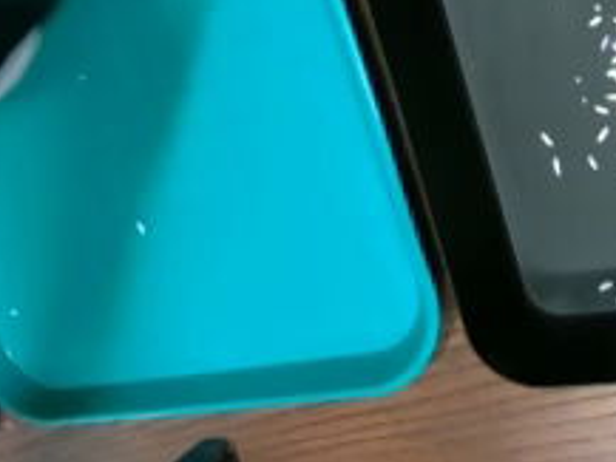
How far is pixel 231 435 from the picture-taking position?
0.499m

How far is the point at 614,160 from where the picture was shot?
0.334 m

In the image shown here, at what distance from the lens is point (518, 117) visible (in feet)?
1.144

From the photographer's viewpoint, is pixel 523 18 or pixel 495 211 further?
pixel 495 211

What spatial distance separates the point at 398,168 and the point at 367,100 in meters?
0.031

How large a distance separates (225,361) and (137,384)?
61 millimetres

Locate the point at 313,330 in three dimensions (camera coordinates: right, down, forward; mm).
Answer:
(4, 46, 441)

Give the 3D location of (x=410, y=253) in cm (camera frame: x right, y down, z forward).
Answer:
(4.4, 0.9, 39.1)

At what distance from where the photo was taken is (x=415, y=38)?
339 millimetres

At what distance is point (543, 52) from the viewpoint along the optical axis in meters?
0.333

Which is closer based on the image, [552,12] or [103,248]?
[552,12]

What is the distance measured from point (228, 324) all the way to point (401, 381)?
100mm

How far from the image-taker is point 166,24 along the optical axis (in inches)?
16.42

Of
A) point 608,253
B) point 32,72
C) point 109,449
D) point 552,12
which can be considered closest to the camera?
point 552,12

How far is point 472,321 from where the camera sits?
0.355 metres

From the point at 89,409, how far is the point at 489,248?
0.257 m

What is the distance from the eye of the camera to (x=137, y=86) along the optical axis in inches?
17.26

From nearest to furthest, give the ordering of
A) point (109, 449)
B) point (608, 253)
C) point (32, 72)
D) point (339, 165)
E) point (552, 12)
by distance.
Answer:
point (552, 12) < point (608, 253) < point (339, 165) < point (32, 72) < point (109, 449)

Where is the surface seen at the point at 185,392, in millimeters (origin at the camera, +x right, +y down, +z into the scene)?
(-59, 80, 486)

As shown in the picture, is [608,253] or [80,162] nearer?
[608,253]

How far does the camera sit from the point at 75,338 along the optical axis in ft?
1.720

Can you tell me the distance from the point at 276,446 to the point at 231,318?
0.073 m
